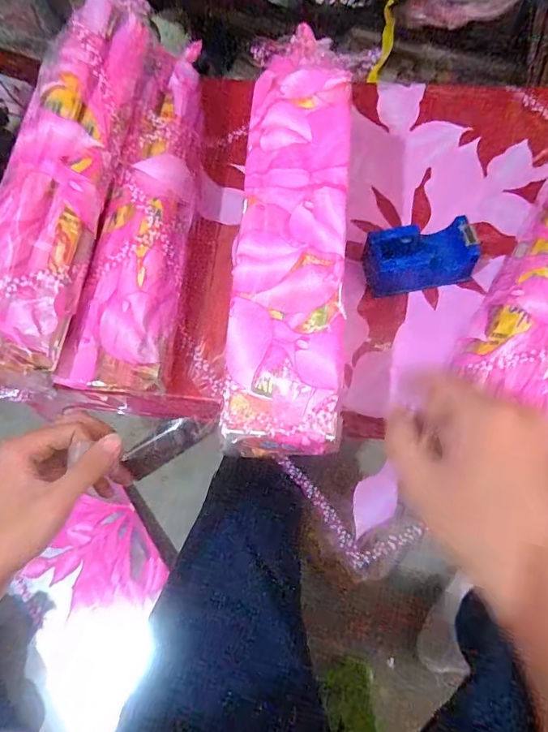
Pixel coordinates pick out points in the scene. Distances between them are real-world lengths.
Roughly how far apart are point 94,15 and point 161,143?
12.9cm

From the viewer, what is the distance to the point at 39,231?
0.379m

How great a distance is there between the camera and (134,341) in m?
0.402

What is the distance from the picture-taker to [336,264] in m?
0.355

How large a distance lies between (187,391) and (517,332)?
296 millimetres

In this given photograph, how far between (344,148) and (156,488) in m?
0.724

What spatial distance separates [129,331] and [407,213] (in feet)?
1.065

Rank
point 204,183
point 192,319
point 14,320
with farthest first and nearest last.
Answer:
1. point 204,183
2. point 192,319
3. point 14,320

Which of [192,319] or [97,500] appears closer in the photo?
[192,319]

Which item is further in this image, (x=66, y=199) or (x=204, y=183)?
(x=204, y=183)

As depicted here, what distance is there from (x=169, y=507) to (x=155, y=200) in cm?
64.5

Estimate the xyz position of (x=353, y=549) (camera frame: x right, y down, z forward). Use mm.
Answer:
(82, 190, 471)

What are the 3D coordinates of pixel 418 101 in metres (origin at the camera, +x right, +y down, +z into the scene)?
(0.180, -0.327, 0.564)

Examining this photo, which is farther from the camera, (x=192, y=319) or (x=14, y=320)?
(x=192, y=319)

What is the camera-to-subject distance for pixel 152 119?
477 millimetres

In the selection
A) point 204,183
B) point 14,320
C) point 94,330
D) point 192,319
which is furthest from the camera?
point 204,183

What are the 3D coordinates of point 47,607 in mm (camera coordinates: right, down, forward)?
(-412, 439, 827)

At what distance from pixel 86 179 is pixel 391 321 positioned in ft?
1.035

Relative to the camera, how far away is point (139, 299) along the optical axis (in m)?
0.413

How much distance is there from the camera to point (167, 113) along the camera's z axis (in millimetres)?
493

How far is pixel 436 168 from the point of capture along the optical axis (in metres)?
0.524

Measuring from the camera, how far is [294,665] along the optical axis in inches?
20.17

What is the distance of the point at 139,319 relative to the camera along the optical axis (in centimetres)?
40.8
